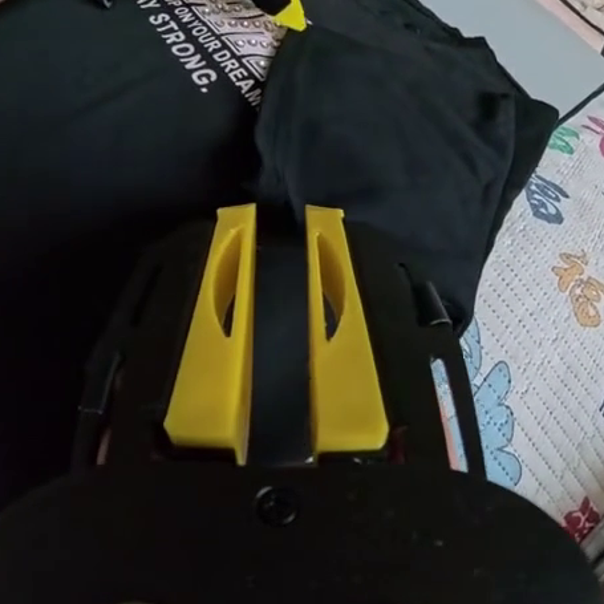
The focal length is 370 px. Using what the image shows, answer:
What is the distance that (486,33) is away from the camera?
634 millimetres

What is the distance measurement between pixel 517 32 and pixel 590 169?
52.8 cm

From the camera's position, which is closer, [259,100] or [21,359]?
[21,359]

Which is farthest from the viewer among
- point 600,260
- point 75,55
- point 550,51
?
point 550,51

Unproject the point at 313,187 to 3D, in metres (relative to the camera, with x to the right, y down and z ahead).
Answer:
(0.010, -0.092, 0.294)

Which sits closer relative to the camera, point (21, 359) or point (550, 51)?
point (21, 359)

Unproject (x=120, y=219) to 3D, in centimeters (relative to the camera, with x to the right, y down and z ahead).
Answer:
(-13.5, -5.7, 25.3)

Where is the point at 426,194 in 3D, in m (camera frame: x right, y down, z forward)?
(0.117, -0.096, 0.327)

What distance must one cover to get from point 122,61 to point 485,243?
16.06 inches

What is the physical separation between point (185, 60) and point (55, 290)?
27.1cm

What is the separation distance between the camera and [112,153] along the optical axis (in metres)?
0.268

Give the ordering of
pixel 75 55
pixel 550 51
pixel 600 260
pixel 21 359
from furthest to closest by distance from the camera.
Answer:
pixel 550 51
pixel 600 260
pixel 75 55
pixel 21 359

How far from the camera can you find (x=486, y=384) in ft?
1.016

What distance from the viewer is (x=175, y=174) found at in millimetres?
278

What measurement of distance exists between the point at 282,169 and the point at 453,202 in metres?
0.169

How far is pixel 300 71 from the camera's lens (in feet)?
1.114

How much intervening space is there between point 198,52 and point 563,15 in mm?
1957

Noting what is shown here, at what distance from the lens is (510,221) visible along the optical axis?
394 mm

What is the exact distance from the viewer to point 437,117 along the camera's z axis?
385 mm

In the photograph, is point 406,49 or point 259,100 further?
point 406,49

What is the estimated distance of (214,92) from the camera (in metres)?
0.318

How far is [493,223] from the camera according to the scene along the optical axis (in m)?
0.344

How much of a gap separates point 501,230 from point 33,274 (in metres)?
0.448
